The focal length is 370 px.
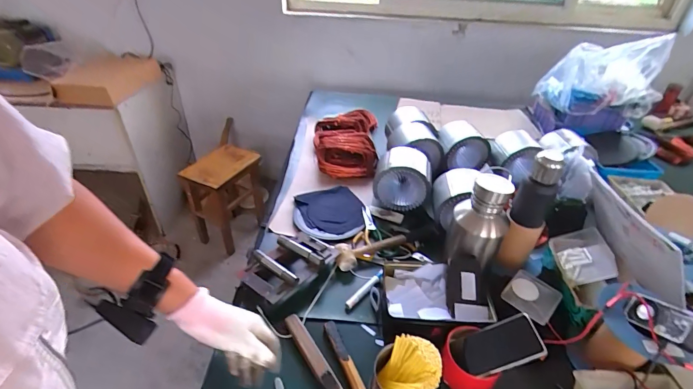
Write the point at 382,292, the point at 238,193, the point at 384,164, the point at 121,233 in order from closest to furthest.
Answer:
the point at 121,233
the point at 382,292
the point at 384,164
the point at 238,193

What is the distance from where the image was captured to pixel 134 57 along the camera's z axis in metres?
1.897

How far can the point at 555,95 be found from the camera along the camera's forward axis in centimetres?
141.9

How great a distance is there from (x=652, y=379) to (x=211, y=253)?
5.752 ft

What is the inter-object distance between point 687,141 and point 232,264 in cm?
204.0

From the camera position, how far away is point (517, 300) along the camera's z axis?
776 millimetres

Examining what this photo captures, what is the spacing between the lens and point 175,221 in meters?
1.895

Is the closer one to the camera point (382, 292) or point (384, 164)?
point (382, 292)

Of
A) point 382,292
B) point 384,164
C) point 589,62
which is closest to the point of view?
point 382,292

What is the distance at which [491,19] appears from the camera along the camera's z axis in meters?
1.742

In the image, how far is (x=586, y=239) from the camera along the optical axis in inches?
32.79

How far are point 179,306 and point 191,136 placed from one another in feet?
6.339

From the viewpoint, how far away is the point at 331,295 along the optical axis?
0.801 m

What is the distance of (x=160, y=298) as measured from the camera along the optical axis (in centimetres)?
44.9

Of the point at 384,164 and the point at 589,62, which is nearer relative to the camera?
the point at 384,164

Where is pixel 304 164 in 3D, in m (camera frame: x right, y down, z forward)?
(-0.133, -0.096, 1.159)

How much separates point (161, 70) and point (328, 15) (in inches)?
37.38

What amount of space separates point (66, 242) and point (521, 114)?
1.648m

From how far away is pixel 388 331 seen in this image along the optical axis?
2.416ft

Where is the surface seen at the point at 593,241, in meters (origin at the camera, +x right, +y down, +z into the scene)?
(0.559, 0.105, 0.826)

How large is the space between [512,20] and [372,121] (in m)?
0.990

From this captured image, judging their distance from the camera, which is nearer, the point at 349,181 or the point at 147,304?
the point at 147,304

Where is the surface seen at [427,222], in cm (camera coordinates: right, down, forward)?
(21.1, 7.4, 95.1)
